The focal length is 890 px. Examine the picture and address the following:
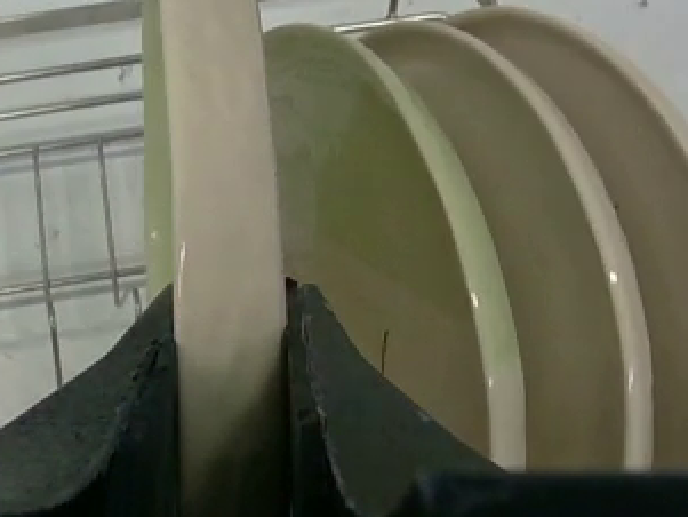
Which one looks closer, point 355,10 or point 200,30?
point 200,30

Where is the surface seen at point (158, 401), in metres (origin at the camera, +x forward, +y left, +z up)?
(0.100, 0.021, -0.016)

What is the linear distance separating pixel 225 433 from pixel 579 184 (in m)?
0.126

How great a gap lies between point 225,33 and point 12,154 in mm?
312

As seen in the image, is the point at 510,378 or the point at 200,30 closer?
the point at 200,30

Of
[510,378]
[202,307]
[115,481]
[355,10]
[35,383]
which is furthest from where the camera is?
[355,10]

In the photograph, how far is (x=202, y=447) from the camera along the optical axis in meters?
0.112

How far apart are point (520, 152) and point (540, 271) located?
30 mm

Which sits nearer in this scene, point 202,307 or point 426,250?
point 202,307

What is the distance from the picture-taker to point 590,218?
208 millimetres

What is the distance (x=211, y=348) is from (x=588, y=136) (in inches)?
5.62

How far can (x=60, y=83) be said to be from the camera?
0.414 meters

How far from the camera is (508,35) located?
25.4 cm

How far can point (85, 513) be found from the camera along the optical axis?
66 millimetres

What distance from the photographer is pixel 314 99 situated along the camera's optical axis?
9.73 inches

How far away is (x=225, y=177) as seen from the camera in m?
0.119

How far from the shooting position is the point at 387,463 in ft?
0.256

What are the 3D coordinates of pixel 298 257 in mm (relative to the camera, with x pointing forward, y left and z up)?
(263, 14, 1)

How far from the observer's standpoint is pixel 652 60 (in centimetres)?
43.4

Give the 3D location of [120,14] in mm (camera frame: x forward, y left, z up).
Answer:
(318, 82, 89)

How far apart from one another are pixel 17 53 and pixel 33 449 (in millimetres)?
376

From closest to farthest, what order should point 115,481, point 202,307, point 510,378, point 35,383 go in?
point 115,481 → point 202,307 → point 510,378 → point 35,383

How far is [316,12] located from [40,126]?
0.144 m
